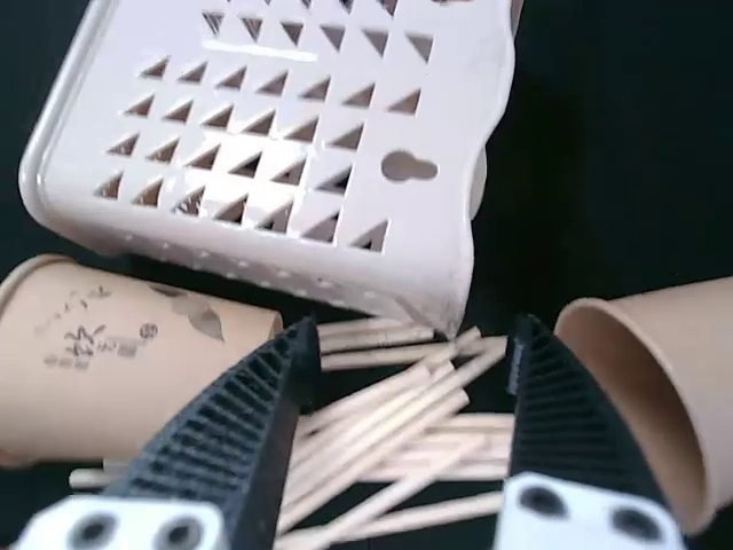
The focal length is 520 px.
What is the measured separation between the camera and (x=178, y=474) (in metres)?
0.09

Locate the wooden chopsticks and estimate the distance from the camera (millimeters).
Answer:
(379, 431), 206 millimeters

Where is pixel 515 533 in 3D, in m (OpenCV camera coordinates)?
(0.021, 0.036, 0.072)

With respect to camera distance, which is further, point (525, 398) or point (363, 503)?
point (363, 503)

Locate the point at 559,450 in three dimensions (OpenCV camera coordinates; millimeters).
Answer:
(34, 31, 88)

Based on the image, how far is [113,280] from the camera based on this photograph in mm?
188

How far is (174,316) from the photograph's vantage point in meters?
0.18

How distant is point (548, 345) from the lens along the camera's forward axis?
0.12m

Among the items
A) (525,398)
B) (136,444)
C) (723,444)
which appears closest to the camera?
(525,398)

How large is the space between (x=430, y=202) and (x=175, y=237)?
0.300 ft

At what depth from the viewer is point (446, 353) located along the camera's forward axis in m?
0.21

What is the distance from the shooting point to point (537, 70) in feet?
0.82

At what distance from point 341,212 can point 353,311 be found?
68mm

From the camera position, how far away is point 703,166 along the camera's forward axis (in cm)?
22.6

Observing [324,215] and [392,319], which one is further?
[392,319]

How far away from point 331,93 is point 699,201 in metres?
0.16

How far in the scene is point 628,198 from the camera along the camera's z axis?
22.6cm
